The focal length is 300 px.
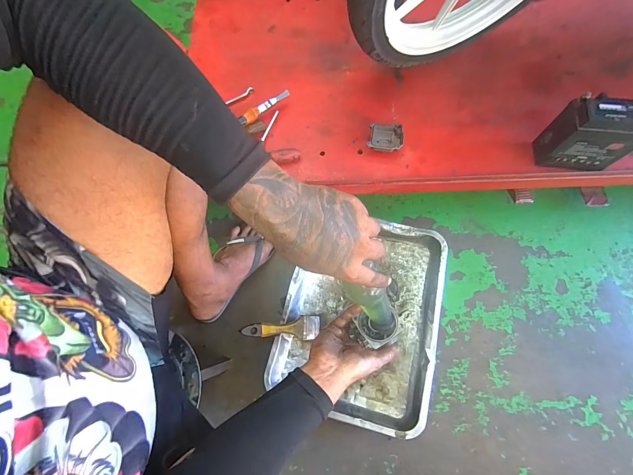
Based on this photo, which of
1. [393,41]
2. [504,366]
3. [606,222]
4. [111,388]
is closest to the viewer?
[111,388]

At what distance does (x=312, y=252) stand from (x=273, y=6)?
740 mm

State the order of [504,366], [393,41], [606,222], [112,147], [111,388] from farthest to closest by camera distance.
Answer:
[606,222] → [504,366] → [393,41] → [112,147] → [111,388]

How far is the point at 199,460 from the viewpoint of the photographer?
31.0 centimetres

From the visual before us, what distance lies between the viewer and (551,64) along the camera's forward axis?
650 mm

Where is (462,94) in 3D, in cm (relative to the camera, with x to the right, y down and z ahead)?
(30.0, -29.4, 62.0)

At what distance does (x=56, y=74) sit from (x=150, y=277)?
0.759 ft

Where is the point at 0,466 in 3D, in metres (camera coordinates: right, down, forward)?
(-0.188, 0.137, 0.180)

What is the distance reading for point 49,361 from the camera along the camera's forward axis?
22.1 cm

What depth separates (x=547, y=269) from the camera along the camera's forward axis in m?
0.647

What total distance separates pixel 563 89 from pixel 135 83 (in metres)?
0.792

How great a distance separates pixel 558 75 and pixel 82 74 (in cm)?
84.0

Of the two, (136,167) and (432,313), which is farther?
(432,313)

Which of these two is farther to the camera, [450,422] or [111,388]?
[450,422]

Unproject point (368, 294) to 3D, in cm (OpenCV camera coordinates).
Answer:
(6.1, 6.7, 35.4)

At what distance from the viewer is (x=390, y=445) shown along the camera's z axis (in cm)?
54.9

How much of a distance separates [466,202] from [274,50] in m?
0.561

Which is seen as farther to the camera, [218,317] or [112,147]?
[218,317]

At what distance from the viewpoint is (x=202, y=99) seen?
232mm

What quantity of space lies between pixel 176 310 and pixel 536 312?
74.5 centimetres

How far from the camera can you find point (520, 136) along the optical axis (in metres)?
0.590

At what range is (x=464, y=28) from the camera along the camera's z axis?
608 mm

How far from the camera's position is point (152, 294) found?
1.253ft
